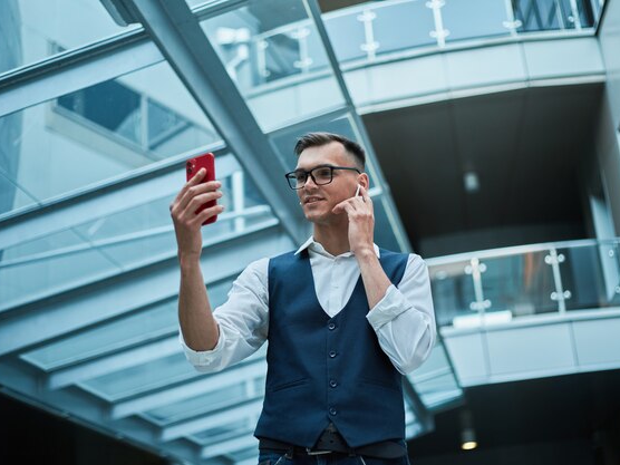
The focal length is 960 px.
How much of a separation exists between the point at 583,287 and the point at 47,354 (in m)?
7.36

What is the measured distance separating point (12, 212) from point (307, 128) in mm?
1772

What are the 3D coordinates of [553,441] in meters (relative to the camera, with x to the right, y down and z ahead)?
(3.59, 3.08, 14.06)

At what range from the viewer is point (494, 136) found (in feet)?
45.4

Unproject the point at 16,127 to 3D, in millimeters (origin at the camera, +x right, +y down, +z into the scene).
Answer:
(-1472, -525, 4807)

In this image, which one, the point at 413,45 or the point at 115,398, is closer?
the point at 115,398

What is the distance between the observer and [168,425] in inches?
309

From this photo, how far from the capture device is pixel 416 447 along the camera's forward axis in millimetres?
13483

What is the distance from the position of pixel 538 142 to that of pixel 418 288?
12.5 meters

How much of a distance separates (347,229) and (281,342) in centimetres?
33

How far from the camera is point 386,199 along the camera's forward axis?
21.6ft

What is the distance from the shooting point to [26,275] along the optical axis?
5.66m

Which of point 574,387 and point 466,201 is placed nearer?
point 574,387

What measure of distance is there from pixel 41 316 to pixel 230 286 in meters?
1.32

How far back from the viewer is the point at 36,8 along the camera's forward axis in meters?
4.39

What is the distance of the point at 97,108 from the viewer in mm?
4998

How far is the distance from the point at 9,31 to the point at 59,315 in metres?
2.21

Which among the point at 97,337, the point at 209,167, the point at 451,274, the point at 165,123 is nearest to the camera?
the point at 209,167

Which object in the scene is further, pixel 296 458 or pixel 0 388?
pixel 0 388

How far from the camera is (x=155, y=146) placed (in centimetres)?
551

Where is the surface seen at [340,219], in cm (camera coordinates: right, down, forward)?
(7, -3, 216)

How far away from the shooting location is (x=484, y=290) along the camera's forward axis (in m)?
11.4

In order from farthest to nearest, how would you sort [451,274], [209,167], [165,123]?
[451,274]
[165,123]
[209,167]
